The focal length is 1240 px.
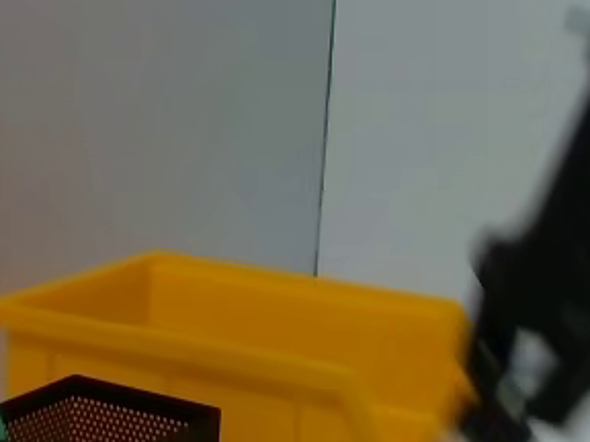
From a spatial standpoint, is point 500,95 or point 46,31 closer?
point 46,31

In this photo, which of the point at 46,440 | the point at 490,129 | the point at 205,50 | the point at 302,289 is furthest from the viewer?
the point at 490,129

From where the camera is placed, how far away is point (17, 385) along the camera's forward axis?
583 mm

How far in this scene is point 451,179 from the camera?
94.3cm

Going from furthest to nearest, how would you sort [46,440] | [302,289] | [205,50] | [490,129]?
1. [490,129]
2. [205,50]
3. [302,289]
4. [46,440]

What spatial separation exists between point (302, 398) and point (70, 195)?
24.5 cm

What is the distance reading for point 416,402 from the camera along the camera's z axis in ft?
2.080

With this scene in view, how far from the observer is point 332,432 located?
20.32 inches

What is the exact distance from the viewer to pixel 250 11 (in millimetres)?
852

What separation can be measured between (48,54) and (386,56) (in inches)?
13.60

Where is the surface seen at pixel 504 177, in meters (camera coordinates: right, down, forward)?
(0.157, -0.033, 0.927)

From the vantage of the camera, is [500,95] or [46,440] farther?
[500,95]

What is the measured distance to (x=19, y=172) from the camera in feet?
2.186

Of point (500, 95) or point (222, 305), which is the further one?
point (500, 95)

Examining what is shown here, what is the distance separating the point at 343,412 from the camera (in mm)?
511

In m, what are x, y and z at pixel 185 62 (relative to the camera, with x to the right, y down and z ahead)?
(-0.069, -0.100, 0.789)

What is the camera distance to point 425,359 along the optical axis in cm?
62.9

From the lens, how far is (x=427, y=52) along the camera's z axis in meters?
0.937

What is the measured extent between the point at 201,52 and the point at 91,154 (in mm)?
125

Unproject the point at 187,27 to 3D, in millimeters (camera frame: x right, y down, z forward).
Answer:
(-68, -122, 785)

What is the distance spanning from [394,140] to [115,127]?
288 mm

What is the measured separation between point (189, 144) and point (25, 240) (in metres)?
0.160

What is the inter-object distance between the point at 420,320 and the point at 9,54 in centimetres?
24.9
